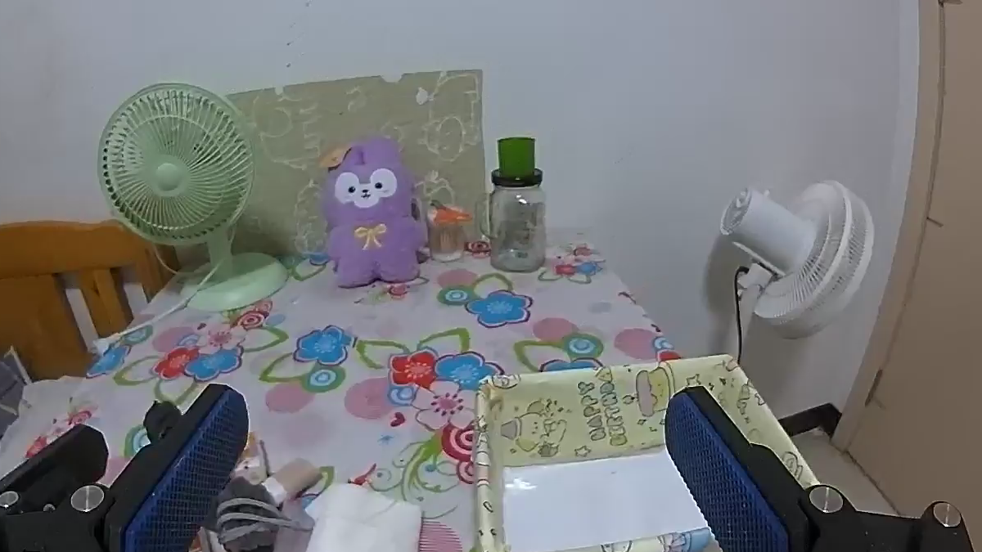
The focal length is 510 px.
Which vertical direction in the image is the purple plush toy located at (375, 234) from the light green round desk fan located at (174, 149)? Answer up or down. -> Down
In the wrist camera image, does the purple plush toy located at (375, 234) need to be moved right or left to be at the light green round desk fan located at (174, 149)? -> Left
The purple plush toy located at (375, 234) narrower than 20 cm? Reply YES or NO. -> YES
